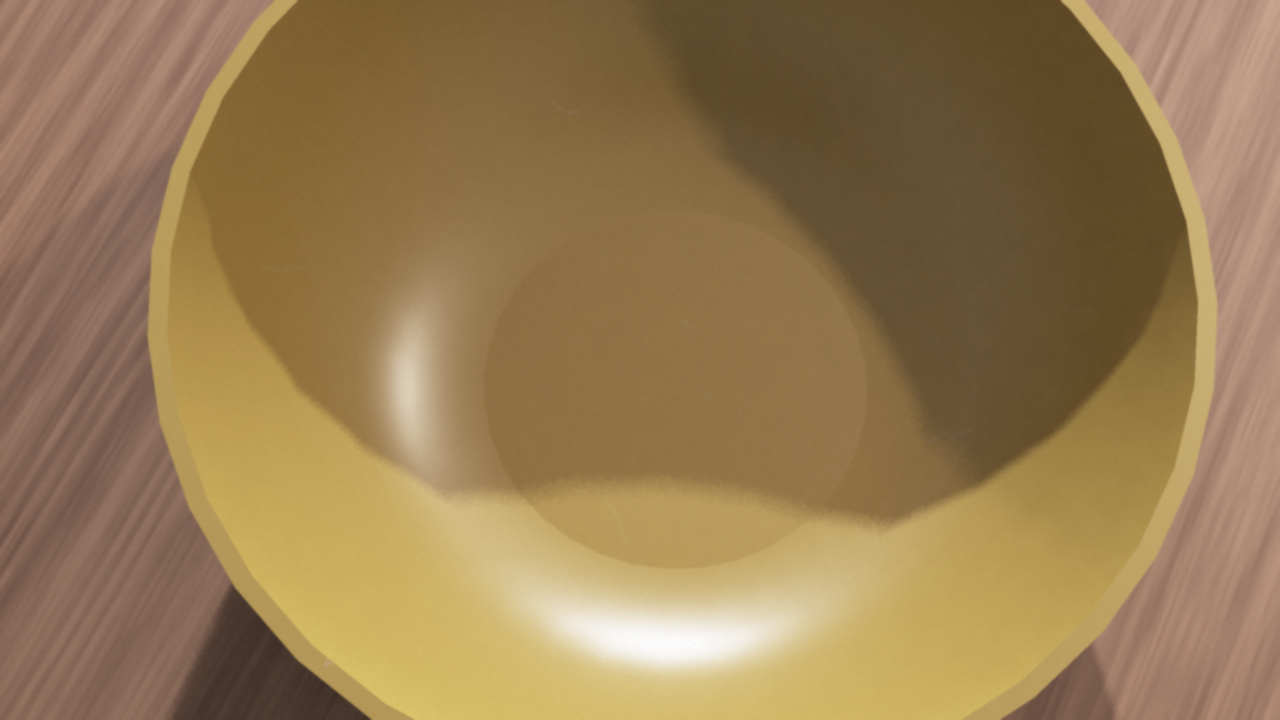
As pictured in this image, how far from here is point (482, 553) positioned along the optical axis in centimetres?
36.5

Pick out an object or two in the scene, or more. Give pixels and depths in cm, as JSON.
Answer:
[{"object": "bowl", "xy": [682, 350], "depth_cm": 38.1}]

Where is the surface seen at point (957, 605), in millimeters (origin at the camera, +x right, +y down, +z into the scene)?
(52, 40, 348)

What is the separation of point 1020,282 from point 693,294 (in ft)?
0.191

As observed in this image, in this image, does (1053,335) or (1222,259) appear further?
(1222,259)

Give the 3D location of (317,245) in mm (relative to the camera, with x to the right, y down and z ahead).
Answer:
(-56, -20, 368)

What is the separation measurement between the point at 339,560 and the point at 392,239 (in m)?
0.064

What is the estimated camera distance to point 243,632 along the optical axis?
1.199 feet

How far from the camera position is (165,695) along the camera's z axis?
36.1 centimetres

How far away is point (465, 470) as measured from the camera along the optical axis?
371 mm

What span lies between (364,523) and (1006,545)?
4.19 inches

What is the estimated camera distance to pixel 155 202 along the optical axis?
395 millimetres

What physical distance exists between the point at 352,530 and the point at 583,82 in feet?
0.311

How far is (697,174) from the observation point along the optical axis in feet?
1.288

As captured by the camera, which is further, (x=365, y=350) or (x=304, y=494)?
(x=365, y=350)

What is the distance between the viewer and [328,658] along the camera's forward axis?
0.312 meters

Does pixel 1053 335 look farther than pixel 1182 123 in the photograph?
No

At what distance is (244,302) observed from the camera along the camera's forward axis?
354 mm
